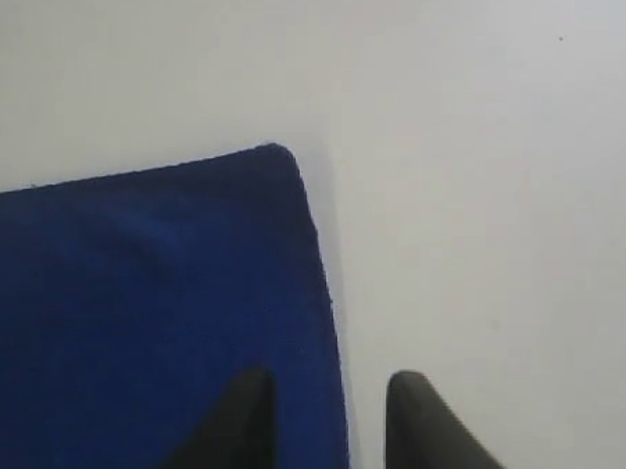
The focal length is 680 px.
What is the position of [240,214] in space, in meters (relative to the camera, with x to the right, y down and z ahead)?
(-0.028, -0.008, 0.263)

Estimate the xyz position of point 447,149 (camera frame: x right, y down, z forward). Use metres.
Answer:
(0.053, -0.034, 0.269)

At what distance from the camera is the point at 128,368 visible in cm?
25.1

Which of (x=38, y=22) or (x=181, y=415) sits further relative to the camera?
(x=38, y=22)

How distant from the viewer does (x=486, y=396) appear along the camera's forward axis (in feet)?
0.796

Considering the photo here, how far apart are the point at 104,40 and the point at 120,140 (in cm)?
4.6

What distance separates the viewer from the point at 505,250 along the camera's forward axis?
0.841ft

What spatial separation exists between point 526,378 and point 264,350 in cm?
9.5

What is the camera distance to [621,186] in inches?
10.26

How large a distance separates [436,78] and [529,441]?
0.471 feet

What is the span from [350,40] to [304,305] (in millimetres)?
112

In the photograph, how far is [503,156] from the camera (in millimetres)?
266

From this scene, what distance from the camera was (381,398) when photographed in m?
0.244

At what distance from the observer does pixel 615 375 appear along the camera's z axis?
24.2 centimetres

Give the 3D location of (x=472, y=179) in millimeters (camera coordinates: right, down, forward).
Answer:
(62, -21, 265)

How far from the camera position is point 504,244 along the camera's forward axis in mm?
257

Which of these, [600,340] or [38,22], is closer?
[600,340]

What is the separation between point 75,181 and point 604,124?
208 mm

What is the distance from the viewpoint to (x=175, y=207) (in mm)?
266

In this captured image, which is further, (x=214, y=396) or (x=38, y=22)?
(x=38, y=22)

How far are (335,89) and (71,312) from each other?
134 millimetres
